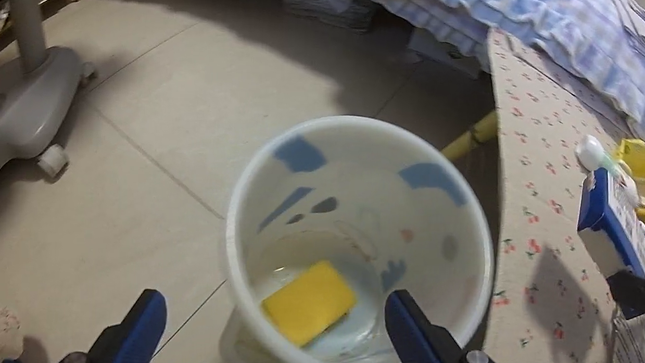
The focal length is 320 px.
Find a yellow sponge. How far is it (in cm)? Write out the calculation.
Location: (309, 304)
Endpoints: (293, 280), (327, 327)
Span in pixels = √((327 − 293)² + (327 − 280)²) = 58 px
True span ≈ 5.9 cm
Distance from the camera = focal length × true span / span in pixels = 320 × 5.9 / 58 = 32.6 cm
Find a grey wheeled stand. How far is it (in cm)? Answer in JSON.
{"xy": [14, 119], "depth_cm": 48.4}
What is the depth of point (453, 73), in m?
0.762
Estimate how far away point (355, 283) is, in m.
0.356
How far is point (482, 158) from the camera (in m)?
0.621
